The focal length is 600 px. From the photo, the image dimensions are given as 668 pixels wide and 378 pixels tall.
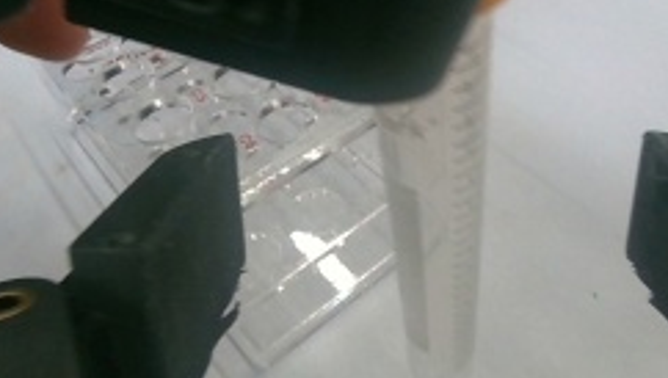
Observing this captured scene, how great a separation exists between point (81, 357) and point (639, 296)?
0.172 m

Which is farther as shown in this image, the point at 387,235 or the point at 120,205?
the point at 387,235

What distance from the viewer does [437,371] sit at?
169 millimetres

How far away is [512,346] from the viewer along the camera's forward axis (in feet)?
0.595

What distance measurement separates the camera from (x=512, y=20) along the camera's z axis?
28.5 centimetres

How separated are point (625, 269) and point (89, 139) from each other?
0.725 ft

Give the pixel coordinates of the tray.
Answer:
(282,235)

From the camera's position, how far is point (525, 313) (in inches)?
7.37

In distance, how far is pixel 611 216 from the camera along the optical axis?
0.672 ft

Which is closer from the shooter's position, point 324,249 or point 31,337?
point 31,337

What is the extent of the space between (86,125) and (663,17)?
269 millimetres

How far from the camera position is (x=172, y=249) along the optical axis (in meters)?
0.077

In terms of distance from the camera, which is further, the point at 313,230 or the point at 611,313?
the point at 313,230

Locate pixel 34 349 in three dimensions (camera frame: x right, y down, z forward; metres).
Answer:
(-0.030, 0.016, 0.064)

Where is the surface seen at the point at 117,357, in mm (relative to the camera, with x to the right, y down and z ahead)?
(-26, 20, 75)

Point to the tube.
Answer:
[437, 222]

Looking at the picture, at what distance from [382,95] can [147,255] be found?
0.033 metres

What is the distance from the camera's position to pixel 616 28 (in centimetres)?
27.0

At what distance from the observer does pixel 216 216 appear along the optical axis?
0.299ft
